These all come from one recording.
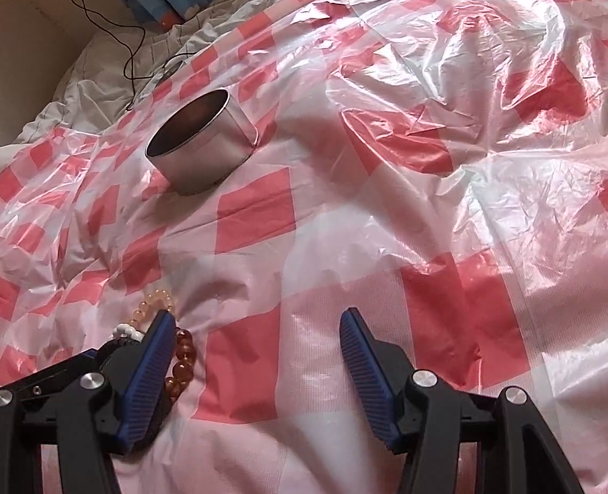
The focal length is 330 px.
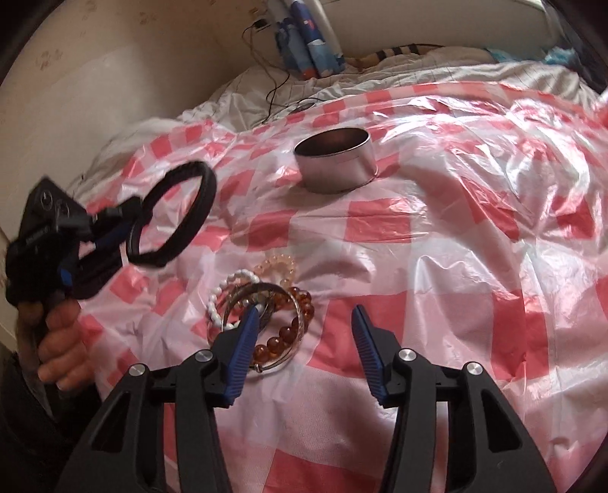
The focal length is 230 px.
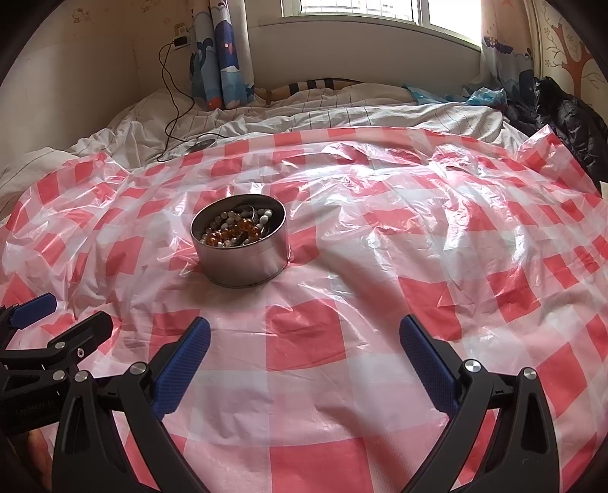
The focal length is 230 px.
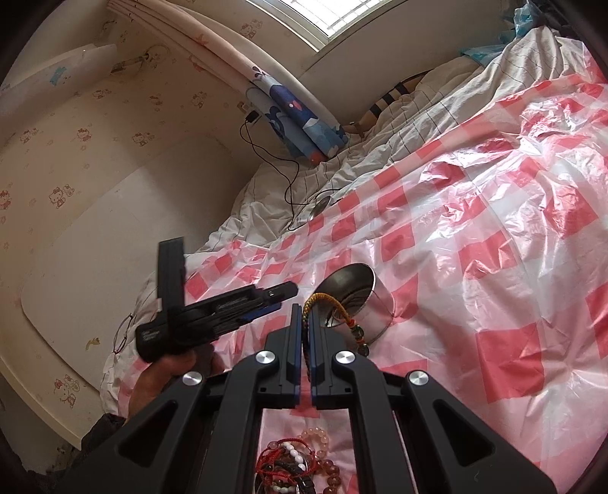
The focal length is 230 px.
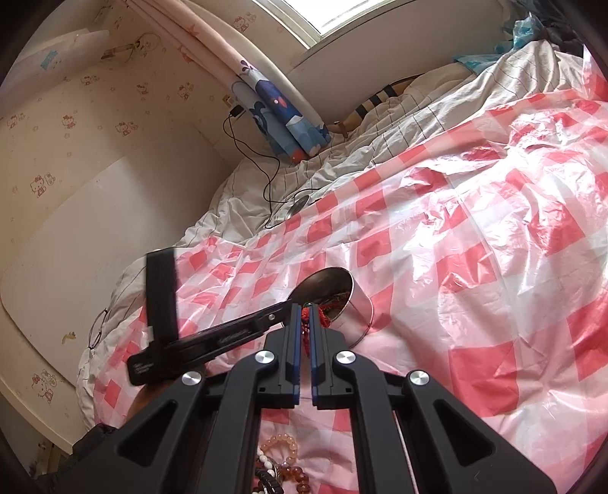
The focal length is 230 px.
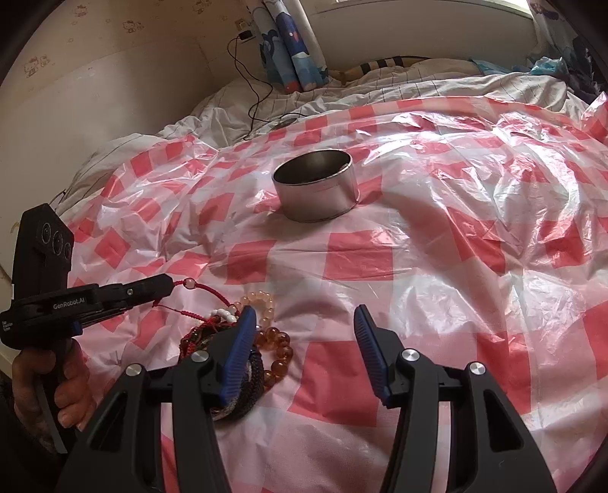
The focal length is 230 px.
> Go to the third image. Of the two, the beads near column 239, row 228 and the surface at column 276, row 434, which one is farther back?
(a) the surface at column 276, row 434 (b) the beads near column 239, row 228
b
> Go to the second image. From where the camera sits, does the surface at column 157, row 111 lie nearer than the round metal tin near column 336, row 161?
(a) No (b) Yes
a
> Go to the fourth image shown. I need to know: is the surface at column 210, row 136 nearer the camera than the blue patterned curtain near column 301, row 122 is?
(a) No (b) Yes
a
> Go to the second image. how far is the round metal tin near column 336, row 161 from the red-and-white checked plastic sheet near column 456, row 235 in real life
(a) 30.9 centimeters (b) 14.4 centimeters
b
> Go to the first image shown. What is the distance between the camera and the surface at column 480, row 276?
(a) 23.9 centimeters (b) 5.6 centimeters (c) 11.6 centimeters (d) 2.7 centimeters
c
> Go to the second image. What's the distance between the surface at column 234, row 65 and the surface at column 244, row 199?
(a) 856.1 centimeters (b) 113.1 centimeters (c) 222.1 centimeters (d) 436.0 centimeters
b
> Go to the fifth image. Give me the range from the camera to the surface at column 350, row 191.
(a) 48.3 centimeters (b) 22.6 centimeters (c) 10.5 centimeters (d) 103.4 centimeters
a
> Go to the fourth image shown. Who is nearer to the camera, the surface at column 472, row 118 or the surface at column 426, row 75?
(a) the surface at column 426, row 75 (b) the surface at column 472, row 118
b
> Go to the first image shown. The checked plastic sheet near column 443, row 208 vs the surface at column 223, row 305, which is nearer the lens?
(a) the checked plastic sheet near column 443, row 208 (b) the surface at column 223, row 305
a
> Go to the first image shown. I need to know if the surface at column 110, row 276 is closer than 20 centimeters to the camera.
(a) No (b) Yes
a
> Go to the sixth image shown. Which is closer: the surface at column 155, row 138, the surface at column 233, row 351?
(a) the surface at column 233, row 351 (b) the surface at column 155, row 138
a
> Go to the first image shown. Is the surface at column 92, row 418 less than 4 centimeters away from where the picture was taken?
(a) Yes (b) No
b
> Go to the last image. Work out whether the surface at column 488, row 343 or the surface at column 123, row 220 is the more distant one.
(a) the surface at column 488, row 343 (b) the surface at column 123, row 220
b
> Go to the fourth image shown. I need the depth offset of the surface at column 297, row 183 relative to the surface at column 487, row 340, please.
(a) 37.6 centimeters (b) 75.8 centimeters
b
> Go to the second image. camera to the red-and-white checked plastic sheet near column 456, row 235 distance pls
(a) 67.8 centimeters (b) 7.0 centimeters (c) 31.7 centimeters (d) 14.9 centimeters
d
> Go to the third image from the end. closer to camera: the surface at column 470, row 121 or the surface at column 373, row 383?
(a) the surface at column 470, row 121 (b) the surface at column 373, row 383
b
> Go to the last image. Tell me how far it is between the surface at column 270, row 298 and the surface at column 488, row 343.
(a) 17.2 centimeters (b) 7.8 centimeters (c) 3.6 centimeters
a
